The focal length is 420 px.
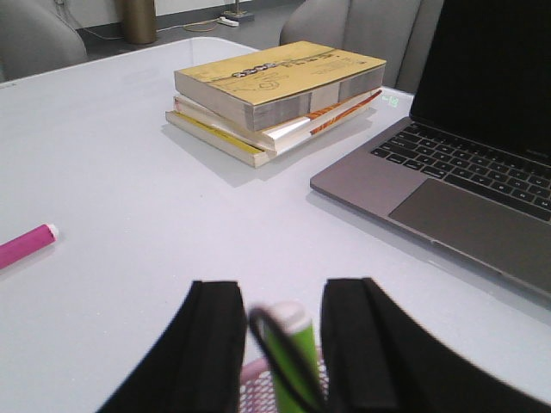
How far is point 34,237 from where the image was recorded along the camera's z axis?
0.319 m

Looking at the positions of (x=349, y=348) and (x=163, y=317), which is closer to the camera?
(x=349, y=348)

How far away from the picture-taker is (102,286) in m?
0.305

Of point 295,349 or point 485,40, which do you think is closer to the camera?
point 295,349

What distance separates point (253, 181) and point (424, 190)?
0.164 m

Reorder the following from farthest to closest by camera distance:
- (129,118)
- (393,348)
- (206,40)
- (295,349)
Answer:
1. (206,40)
2. (129,118)
3. (295,349)
4. (393,348)

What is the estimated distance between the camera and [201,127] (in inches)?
18.89

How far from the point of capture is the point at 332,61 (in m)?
0.521

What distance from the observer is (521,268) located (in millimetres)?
321

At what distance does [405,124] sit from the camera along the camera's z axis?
20.46 inches

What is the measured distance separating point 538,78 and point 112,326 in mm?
462

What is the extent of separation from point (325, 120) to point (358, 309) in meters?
0.404

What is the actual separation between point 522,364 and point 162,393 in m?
0.269

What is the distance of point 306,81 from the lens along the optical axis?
0.460 m

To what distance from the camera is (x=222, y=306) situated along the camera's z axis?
96mm

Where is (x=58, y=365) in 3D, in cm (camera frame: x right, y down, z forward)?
(-12.7, 10.0, 25.4)

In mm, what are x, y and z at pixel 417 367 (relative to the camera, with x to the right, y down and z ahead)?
(24, 29, 72)

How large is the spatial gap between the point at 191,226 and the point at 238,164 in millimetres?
109

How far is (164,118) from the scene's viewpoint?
0.535 m

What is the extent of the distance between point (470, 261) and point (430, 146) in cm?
17.9

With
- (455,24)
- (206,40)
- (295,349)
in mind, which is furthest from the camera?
(206,40)

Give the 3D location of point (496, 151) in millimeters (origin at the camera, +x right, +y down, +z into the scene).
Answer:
(245, -49, 469)

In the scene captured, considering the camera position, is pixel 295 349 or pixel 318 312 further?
pixel 318 312
